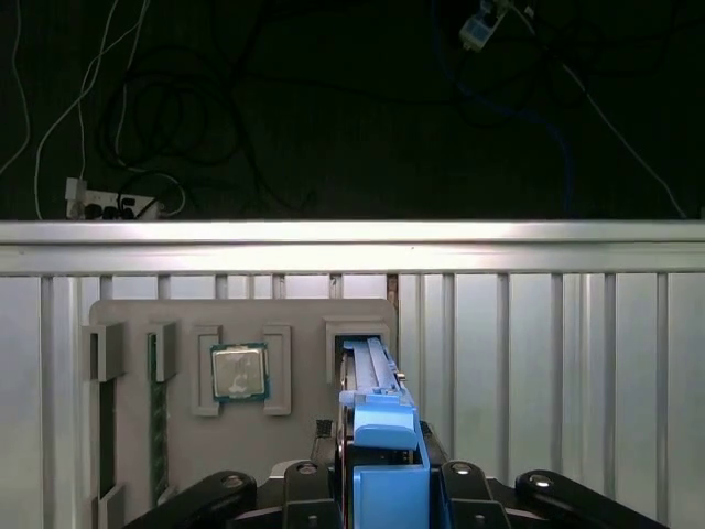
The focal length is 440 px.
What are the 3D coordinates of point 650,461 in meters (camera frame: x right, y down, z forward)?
(0.218, 0.140, 0.315)

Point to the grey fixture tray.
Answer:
(299,314)

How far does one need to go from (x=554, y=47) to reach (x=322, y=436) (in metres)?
1.32

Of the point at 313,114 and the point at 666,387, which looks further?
the point at 313,114

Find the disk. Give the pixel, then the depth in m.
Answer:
(375, 376), 0.175 m

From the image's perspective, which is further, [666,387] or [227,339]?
[666,387]

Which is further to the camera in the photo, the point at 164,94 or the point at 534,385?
the point at 164,94

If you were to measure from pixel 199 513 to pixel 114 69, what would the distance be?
1.31 meters

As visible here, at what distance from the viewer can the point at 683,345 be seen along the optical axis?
1.038ft

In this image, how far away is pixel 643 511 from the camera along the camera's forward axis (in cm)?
31.6

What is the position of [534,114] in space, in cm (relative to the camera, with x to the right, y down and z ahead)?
(48.6, -41.6, 115.5)

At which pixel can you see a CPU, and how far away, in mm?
(239,371), 283 mm

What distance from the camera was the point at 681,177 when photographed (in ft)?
3.86

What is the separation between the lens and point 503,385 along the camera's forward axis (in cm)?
31.1

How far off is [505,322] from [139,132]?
111.3 cm

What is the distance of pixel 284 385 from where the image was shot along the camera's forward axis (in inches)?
11.28

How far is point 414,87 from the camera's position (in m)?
1.14

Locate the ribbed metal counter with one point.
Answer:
(551, 365)

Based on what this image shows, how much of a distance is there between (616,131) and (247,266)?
1225 millimetres

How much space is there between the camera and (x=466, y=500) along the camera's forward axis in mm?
96

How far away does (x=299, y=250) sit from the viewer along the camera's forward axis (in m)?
0.30
